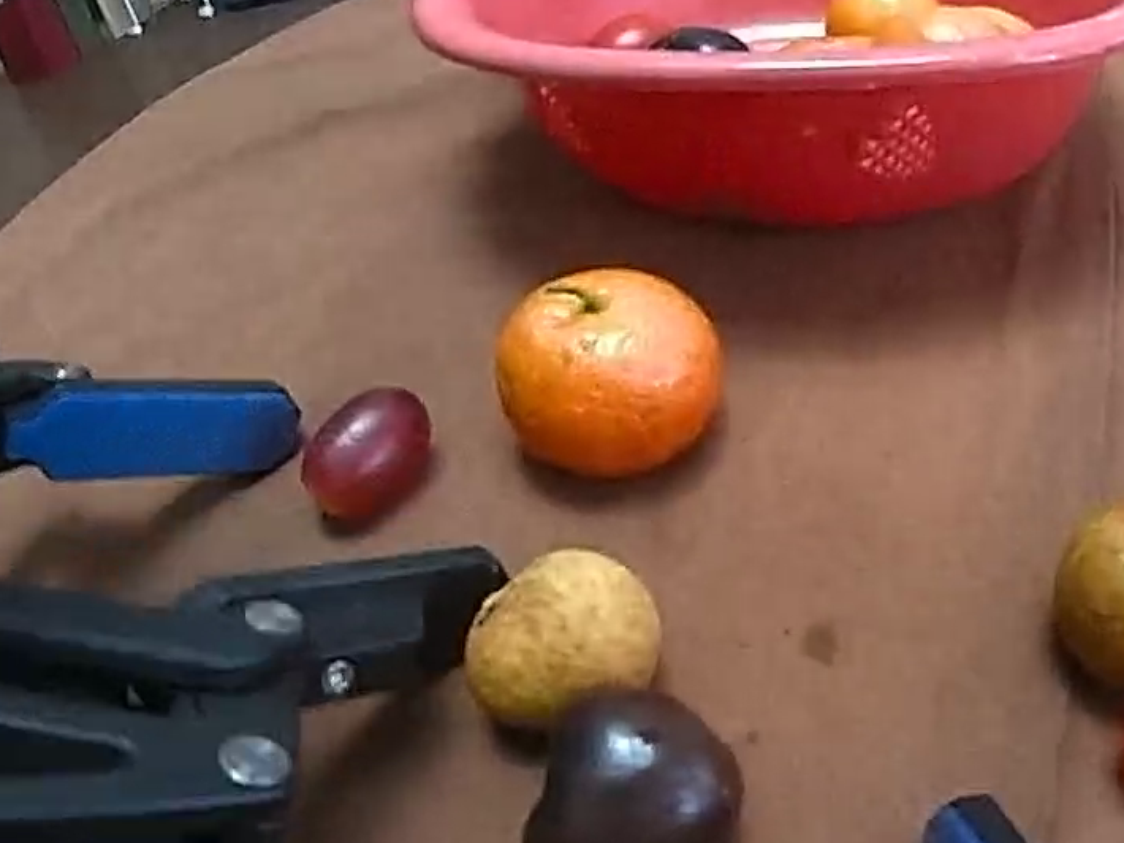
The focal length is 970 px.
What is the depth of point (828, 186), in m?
0.18
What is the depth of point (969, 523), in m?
0.15
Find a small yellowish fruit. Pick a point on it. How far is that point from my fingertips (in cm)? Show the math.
Where the fingertips would meet: at (560, 819), depth ≈ 12.9 cm
Small yellowish fruit: at (570, 626), depth ≈ 13.1 cm
Ahead = object depth − fingertip depth = 13.1 − 12.9 = 0.2 cm
Right of the fingertips ≈ 0.1 cm
Down from the fingertips ≈ -2.6 cm
Distance = √(ahead² + right² + down²) = √(0.2² + 0.1² + (-2.6)²) = 2.6 cm
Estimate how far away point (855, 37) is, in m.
0.23
